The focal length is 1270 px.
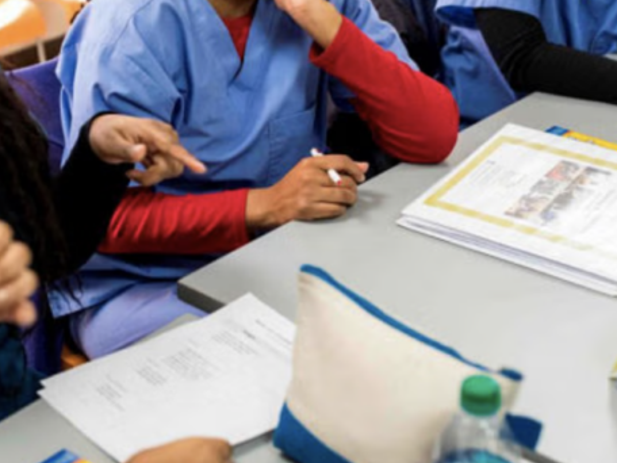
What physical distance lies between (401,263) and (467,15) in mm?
836

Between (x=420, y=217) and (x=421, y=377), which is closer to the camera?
(x=421, y=377)

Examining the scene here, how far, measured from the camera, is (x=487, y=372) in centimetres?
104

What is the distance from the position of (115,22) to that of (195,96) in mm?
155

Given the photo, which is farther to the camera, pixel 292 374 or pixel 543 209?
pixel 543 209

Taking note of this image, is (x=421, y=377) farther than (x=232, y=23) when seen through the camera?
No

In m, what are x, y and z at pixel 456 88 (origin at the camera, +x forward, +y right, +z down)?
(2.36, 0.27, -0.26)

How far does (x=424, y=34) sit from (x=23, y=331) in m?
1.10

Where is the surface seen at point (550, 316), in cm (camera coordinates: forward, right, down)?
(147, 27, 9)

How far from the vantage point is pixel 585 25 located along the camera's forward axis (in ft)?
7.59

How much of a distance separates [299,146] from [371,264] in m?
0.39

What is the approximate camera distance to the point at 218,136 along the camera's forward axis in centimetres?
183

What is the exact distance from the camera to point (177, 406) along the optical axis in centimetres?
128

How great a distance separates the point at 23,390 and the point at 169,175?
1.17 ft

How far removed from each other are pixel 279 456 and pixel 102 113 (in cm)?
64

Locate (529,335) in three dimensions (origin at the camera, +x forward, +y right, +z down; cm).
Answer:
(143, 24, 11)

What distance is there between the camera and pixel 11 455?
1.21 m

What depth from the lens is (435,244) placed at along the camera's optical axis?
5.32 feet

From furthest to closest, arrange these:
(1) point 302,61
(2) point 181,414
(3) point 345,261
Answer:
1. (1) point 302,61
2. (3) point 345,261
3. (2) point 181,414

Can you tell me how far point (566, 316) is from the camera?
147cm

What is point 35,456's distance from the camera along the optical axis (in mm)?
1212

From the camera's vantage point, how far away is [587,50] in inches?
90.9

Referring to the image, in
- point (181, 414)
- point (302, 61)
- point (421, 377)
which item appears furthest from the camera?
point (302, 61)
